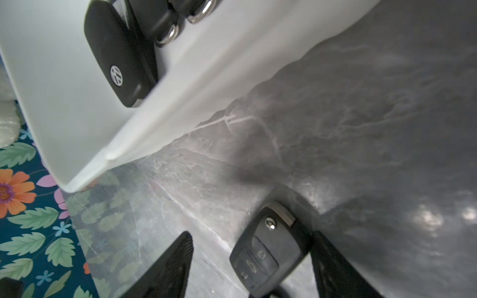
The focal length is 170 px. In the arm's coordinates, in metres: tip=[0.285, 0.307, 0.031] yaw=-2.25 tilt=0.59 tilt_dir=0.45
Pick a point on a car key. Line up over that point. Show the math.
Car key: at (269, 250)
Spot straight below the gripper: (249, 237)
Error right in the image: about 0.013 m
Error up in the image: about -0.003 m
Image right, in the arm's axes = (cos(yaw), sin(yaw)) = (cos(-2.25), sin(-2.25)) = (-0.628, -0.778)
Image up, in the arm's axes = (-sin(yaw), cos(yaw)) = (0.778, -0.628)
Move = error right * image right + error up * image up = 0.013 * (-0.628, -0.778) + (-0.003) * (0.778, -0.628) = (-0.010, -0.008) m
New position = tip + move = (0.285, 0.307) + (-0.010, -0.008) = (0.275, 0.299) m
Distance to move = sqrt((-0.010)^2 + (-0.008)^2) = 0.013 m
Lined up before moving (within 0.02 m)? 0.013 < 0.02, so yes
